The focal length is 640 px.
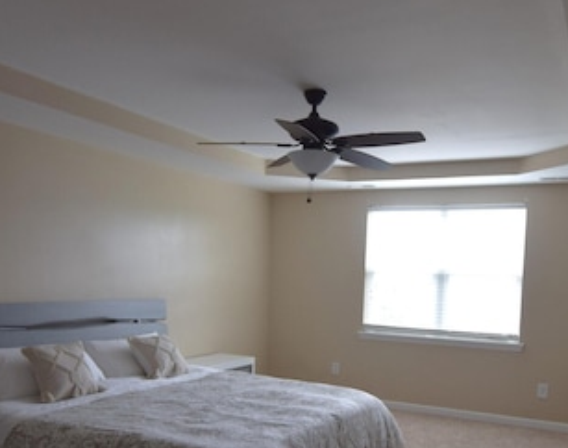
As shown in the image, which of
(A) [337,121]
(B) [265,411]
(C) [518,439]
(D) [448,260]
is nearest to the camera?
(B) [265,411]

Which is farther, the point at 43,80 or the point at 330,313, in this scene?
the point at 330,313

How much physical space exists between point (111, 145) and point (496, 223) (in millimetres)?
3725

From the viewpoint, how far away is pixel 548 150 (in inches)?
218

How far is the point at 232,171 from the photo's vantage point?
5839 mm

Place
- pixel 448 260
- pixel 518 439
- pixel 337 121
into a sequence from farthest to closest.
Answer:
pixel 448 260 → pixel 518 439 → pixel 337 121

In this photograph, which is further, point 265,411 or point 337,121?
point 337,121

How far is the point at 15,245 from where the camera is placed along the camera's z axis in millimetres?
4153

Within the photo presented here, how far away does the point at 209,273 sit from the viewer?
245 inches

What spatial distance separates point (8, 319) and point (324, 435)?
2169 mm

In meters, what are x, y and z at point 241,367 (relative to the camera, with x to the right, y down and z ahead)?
(-0.40, 1.32, 5.71)

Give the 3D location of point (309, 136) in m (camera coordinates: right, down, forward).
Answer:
(0.13, -0.47, 3.64)

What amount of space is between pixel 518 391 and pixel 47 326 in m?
4.35

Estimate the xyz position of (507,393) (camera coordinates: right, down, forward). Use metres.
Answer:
(2.08, 1.62, 6.13)

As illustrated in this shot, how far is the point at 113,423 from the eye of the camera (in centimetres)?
315

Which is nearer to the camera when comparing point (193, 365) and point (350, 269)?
point (193, 365)

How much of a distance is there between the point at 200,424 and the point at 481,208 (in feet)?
13.5

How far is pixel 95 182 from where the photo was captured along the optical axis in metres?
4.85

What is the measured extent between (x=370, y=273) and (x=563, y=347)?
1914 millimetres

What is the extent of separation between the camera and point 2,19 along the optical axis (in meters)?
2.79

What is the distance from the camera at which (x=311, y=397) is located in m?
4.09

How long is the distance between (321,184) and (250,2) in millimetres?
4045

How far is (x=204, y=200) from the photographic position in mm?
6175
